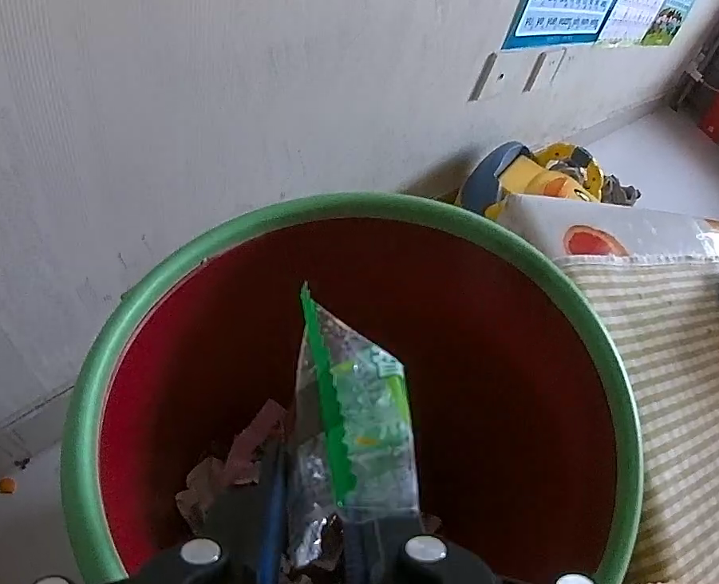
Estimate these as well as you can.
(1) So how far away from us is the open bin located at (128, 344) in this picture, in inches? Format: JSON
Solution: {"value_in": 7.1}
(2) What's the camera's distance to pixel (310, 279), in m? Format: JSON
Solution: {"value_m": 0.267}
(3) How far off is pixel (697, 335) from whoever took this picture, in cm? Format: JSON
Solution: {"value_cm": 30.1}
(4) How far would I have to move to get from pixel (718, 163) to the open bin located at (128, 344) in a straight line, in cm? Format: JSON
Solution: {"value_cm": 249.8}
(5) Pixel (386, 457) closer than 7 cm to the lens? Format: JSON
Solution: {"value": false}
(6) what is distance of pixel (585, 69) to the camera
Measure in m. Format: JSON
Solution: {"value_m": 0.931}
